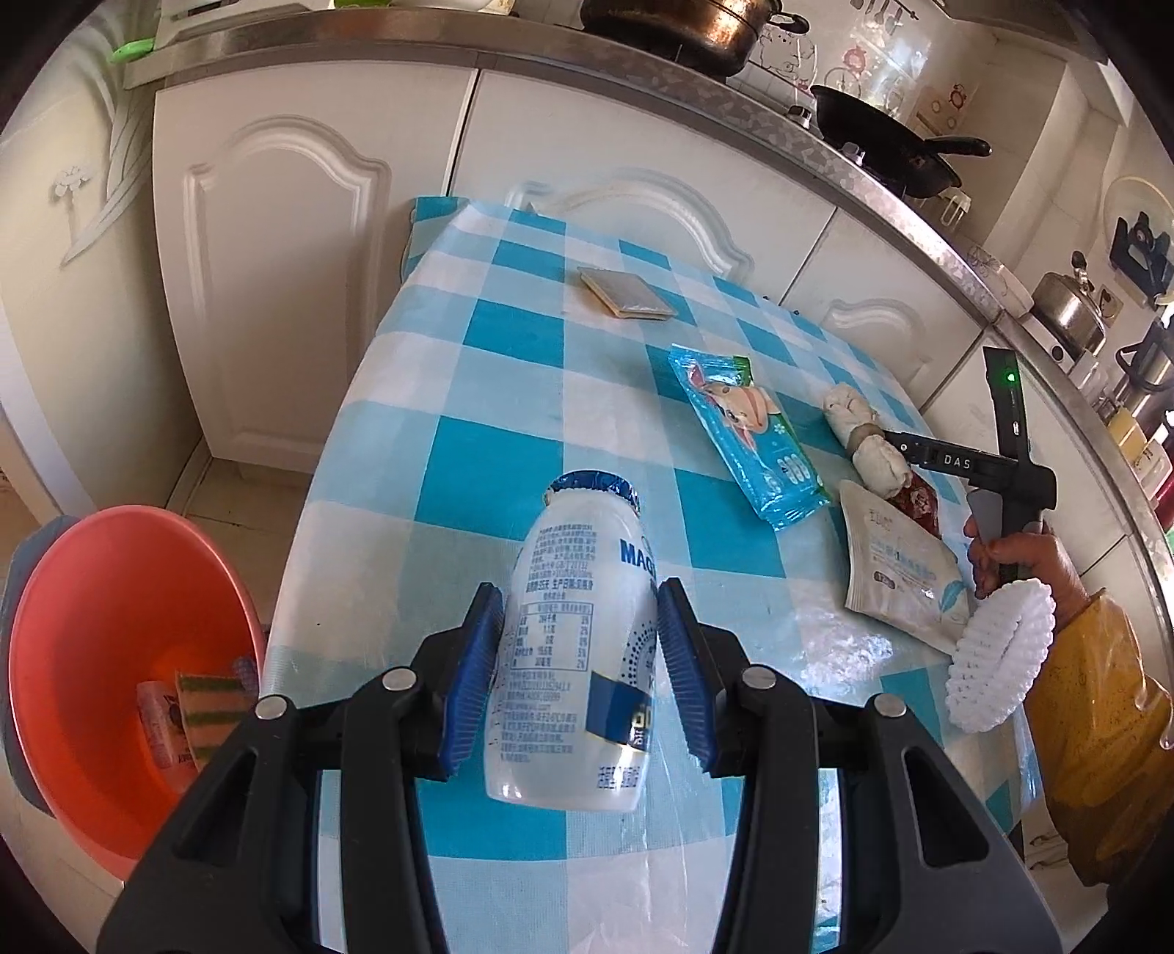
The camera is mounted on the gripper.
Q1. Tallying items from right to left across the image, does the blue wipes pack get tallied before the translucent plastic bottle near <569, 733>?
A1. yes

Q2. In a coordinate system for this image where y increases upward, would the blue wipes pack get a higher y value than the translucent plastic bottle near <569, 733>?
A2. yes

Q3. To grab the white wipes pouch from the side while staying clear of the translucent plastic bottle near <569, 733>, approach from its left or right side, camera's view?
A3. right

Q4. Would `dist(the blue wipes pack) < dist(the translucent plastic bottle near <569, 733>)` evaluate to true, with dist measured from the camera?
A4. no

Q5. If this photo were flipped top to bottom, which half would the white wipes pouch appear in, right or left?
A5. right

